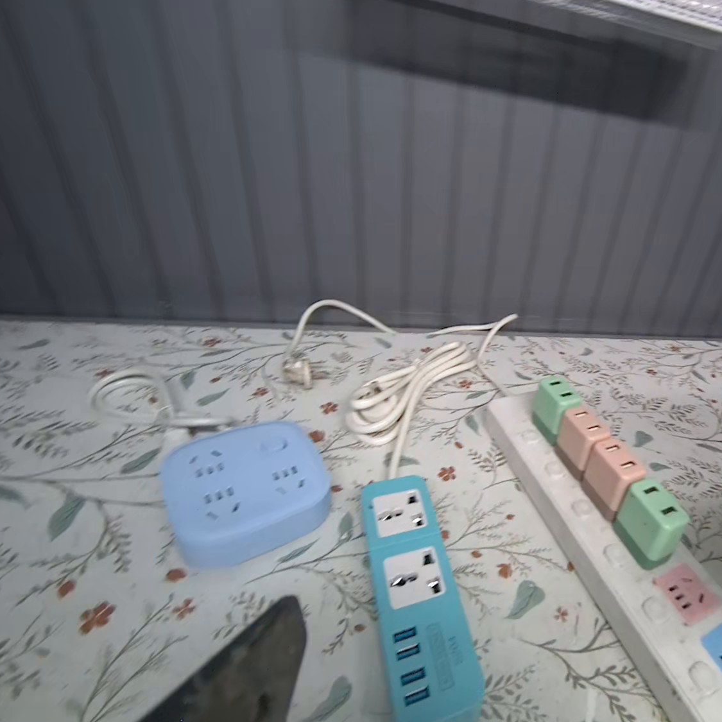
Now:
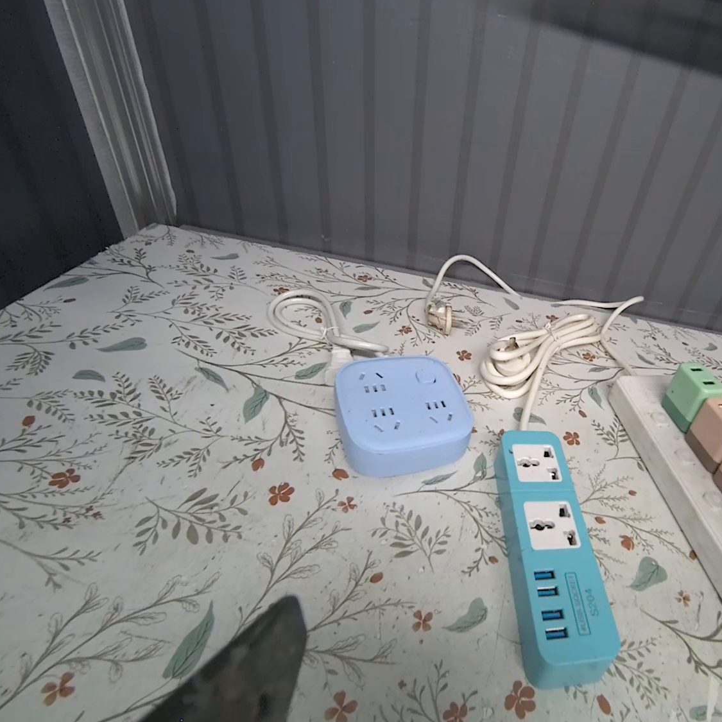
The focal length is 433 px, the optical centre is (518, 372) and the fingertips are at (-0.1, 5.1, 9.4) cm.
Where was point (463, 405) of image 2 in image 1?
[319, 465]
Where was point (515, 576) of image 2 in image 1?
[380, 641]
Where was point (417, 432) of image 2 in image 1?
[261, 508]
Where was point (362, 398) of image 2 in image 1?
[192, 484]
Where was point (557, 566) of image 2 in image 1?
[419, 620]
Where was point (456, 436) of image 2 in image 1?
[310, 502]
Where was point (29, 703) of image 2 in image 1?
out of view
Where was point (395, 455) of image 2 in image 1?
[234, 541]
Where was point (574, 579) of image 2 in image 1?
[437, 631]
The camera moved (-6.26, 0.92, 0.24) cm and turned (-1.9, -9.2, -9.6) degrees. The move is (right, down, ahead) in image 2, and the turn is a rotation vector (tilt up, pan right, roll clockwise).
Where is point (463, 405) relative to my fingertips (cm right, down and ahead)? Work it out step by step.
Same point in image 1: (319, 465)
Lens distortion: small
Corrected for the turn = (319, 465) rotated by (1.9, 9.2, 9.6) degrees = (388, 418)
Disparity in x = 388 - 463 = -75 px
Pixels from centre = 388 - 518 = -130 px
Depth = (focal length * move right - pixels from centre * move ahead) / disparity = (433 * (-6.26) - (-130) * 0.24) / (-75) = (-2710.58 - (-31.2)) / (-75) = -2679.38 / (-75) = 35.7 cm
Right of the camera ≈ -4.5 cm
Down from the camera ≈ 2.5 cm
Offset = (right, down, depth) - fingertips = (-4.5, 2.5, 35.7) - (-0.1, 5.1, 9.4) = (-4.4, -2.6, 26.3) cm
Between the fingers? no
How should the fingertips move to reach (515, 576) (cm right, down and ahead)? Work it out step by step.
Same point in image 1: (380, 641)
Lens distortion: small
Corrected for the turn = (380, 641) rotated by (1.9, 9.2, 9.6) degrees = (416, 591)
Disparity in x = 416 - 515 = -99 px
Pixels from centre = 416 - 518 = -102 px
Depth = (focal length * move right - pixels from centre * move ahead) / disparity = (433 * (-6.26) - (-102) * 0.24) / (-99) = (-2710.58 - (-24.48)) / (-99) = -2686.1 / (-99) = 27.1 cm
Right of the camera ≈ -0.2 cm
Down from the camera ≈ 12.0 cm
Offset = (right, down, depth) - fingertips = (-0.2, 12.0, 27.1) - (-0.1, 5.1, 9.4) = (-0.1, 6.9, 17.7) cm
Between the fingers? no
